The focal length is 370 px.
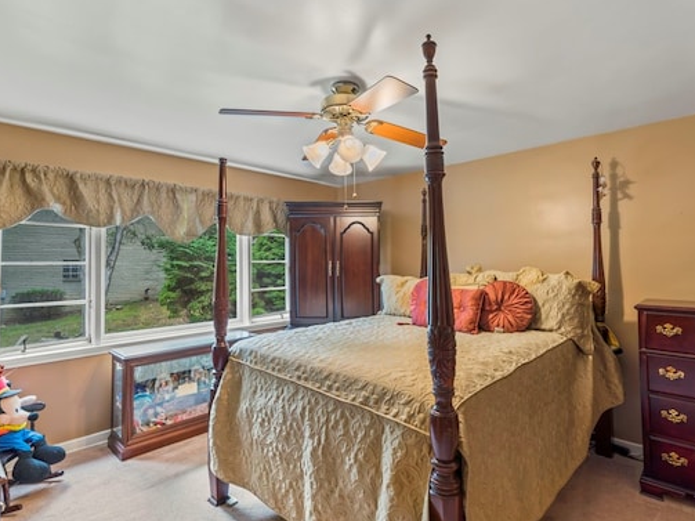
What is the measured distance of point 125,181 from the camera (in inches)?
118

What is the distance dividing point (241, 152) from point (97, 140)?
3.43 ft

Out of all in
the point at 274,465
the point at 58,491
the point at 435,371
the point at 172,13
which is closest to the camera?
the point at 435,371

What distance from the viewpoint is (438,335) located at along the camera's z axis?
46.1 inches

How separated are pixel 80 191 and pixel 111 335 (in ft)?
3.75

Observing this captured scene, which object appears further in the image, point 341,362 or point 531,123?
point 531,123

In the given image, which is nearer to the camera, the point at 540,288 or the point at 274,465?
the point at 274,465

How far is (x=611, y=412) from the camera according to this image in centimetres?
256

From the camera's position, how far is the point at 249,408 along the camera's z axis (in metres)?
1.95

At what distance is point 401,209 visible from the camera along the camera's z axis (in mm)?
4079

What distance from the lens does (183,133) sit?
111 inches

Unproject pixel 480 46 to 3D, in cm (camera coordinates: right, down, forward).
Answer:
(60, -96, 164)

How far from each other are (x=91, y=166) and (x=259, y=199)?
1394mm

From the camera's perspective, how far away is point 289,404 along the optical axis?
5.66ft

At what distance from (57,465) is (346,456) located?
7.76 feet

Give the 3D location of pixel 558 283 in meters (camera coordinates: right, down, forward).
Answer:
(1.36, 0.15, 2.31)

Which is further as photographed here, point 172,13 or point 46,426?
point 46,426

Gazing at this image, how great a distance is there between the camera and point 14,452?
2204 mm

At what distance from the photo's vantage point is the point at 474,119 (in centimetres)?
248

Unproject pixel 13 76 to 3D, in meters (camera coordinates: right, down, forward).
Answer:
(-1.72, -0.95, 2.00)

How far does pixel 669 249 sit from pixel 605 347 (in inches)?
32.0

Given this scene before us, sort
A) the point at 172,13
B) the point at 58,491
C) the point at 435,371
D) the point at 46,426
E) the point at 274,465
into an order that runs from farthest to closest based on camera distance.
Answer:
1. the point at 46,426
2. the point at 58,491
3. the point at 274,465
4. the point at 172,13
5. the point at 435,371

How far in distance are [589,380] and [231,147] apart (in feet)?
10.1
